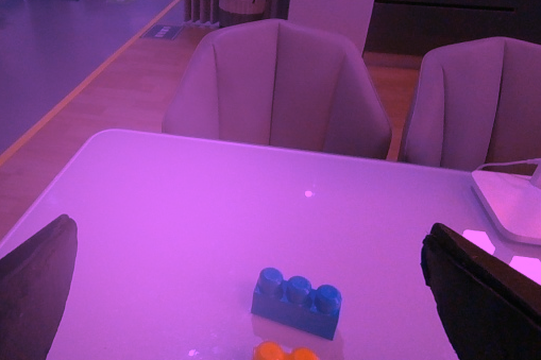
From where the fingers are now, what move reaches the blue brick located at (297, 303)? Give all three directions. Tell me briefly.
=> 0.085 meters to the right, 0.302 meters down and 0.227 meters forward, relative to the hand.
